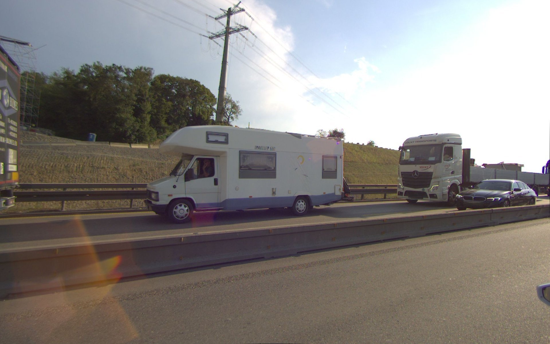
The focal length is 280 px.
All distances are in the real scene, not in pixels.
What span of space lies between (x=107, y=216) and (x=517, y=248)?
33.8 ft

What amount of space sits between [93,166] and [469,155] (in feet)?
201

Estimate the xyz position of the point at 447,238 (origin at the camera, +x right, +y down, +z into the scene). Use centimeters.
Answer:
(409, 148, 676)

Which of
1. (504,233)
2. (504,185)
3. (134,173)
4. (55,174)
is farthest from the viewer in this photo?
(134,173)

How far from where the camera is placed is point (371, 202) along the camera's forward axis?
13968 millimetres

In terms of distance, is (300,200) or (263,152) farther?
(300,200)

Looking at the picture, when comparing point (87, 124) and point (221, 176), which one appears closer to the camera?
point (221, 176)

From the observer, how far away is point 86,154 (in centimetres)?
5691

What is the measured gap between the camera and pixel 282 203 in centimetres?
949

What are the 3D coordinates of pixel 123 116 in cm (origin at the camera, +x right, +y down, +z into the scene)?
(-3918, -1411, 7212)

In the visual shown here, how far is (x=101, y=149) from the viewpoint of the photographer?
60.4 m

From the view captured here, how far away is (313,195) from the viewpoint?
400 inches

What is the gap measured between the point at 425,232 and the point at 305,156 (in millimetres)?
4415

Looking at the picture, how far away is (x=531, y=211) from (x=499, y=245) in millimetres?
7137

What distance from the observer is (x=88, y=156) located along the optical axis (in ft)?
186

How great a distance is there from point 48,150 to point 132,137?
23.0m

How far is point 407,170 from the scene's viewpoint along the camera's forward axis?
49.5ft

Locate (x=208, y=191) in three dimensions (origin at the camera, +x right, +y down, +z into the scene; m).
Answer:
(-2.01, 0.50, 8.31)

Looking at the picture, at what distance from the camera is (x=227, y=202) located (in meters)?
8.43

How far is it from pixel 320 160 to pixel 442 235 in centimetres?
460

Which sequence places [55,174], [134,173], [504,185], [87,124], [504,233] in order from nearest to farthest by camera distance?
[504,233] < [504,185] < [55,174] < [134,173] < [87,124]

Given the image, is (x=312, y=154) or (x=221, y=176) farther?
(x=312, y=154)

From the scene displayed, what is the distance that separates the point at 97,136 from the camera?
247ft
